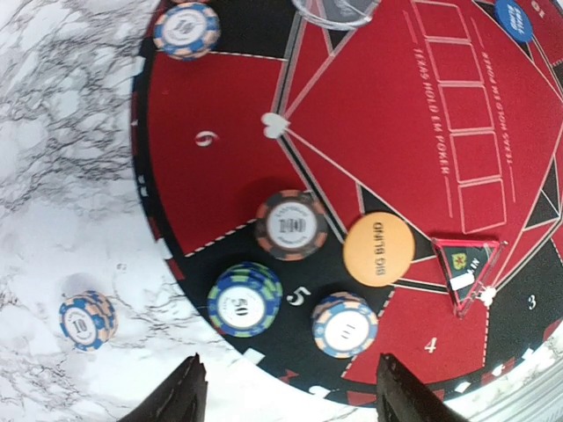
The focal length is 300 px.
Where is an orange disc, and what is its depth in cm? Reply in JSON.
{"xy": [378, 249], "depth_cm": 18.3}
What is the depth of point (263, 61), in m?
0.174
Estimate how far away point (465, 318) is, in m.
0.197
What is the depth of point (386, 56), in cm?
17.8
